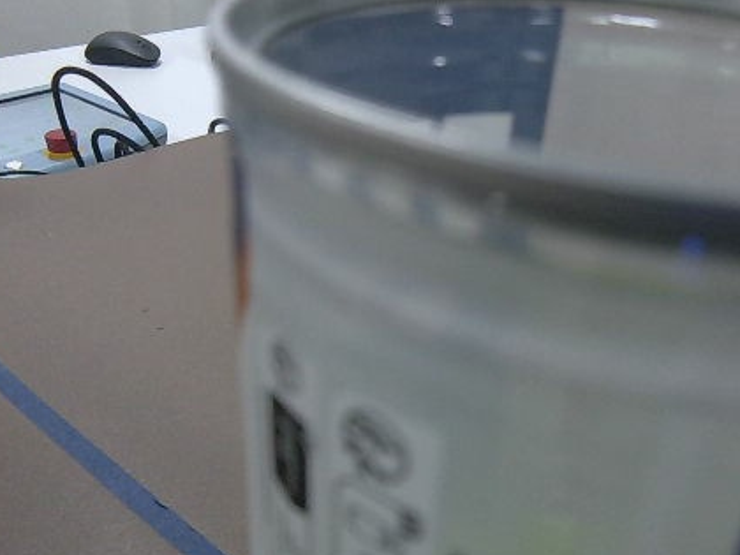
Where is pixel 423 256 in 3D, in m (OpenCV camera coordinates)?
(0.006, -0.002, 0.092)

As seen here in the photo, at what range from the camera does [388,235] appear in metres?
0.093

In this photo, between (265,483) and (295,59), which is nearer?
(265,483)

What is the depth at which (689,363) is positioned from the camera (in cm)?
8.7

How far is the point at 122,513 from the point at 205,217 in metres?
0.256

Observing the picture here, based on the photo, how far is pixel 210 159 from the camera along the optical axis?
2.012 ft

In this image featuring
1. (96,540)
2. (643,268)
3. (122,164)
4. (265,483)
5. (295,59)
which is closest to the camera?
(643,268)

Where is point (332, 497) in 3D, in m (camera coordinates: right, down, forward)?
(-0.005, 0.027, 0.099)

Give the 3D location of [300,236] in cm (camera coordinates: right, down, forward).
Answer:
(-0.8, -0.5, 9.8)

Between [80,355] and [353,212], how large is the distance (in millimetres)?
330

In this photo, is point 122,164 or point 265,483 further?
point 122,164

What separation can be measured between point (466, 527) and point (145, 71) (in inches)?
45.79

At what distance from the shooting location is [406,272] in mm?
93

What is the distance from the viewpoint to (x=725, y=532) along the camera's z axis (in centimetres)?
9.4

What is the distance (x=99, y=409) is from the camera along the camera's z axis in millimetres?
357

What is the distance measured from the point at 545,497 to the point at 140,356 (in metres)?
0.326

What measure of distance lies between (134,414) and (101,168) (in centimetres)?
28.5

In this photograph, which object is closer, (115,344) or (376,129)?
(376,129)

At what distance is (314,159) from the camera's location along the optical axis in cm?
9.7

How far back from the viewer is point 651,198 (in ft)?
0.282

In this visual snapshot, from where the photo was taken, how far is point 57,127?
867mm

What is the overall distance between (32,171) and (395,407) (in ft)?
2.403

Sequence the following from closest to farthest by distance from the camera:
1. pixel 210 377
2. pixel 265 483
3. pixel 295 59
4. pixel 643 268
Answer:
1. pixel 643 268
2. pixel 265 483
3. pixel 295 59
4. pixel 210 377
